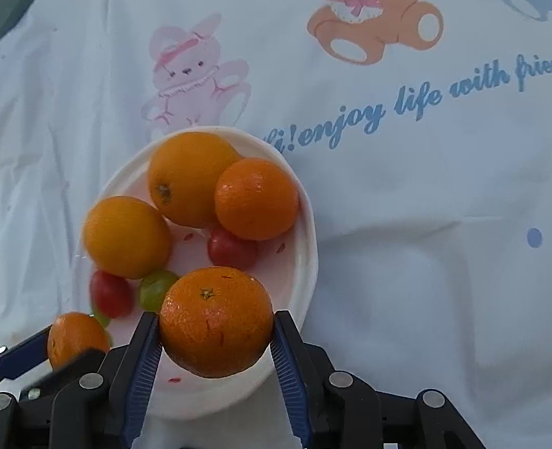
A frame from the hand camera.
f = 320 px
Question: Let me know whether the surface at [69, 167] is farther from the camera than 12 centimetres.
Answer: yes

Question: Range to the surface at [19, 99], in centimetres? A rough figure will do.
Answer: Depth: 32 centimetres.

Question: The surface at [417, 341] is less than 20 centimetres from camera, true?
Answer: yes

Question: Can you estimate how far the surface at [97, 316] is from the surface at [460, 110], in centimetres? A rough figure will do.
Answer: Roughly 29 centimetres.

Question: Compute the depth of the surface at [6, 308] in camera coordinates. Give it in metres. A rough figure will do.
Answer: Roughly 0.25 metres from the viewpoint.

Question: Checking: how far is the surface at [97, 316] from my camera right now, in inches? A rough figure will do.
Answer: About 8 inches.

